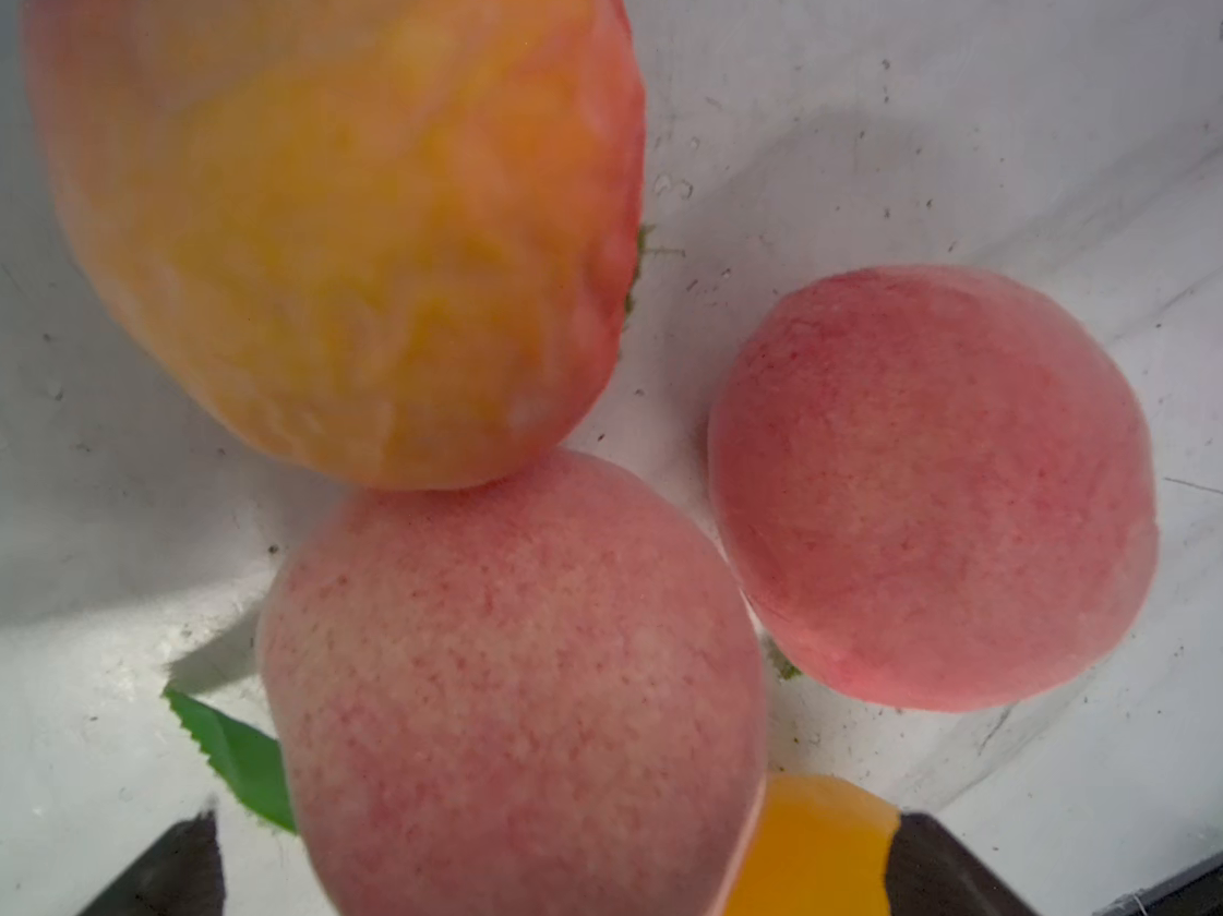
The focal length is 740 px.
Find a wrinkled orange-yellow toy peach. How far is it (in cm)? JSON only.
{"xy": [331, 44], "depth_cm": 6.4}
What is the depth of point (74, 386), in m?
0.116
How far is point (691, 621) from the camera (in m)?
0.093
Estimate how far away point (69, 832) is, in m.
0.134
